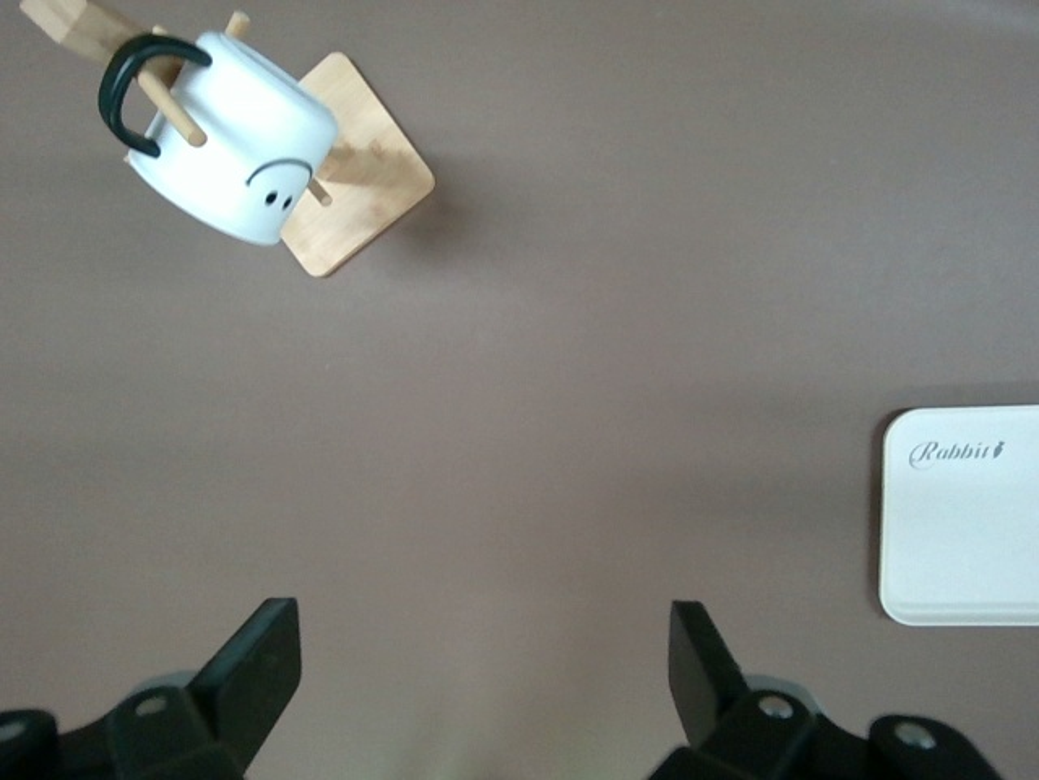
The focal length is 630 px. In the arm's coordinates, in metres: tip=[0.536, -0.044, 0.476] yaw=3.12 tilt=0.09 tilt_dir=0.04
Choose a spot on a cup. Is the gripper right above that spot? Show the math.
Cup: at (239, 182)
Spot straight below the gripper: (557, 413)
Gap right in the picture: about -0.163 m
Gap up in the picture: about 0.167 m
Picture right, in the arm's axes = (cos(yaw), sin(yaw)) = (cos(3.12), sin(3.12)) = (-1.000, 0.022)
Picture up, in the arm's axes = (-sin(yaw), cos(yaw)) = (-0.022, -1.000)
Move = gap right * picture right + gap up * picture up = -0.163 * (-1.000, 0.022) + 0.167 * (-0.022, -1.000) = (0.159, -0.171) m
Target = tip + move = (0.536, -0.044) + (0.159, -0.171) = (0.695, -0.215) m
Distance to move = sqrt(0.159^2 + (-0.171)^2) = 0.233 m
Lined up (within 0.02 m)? 0.233 >= 0.02, so no
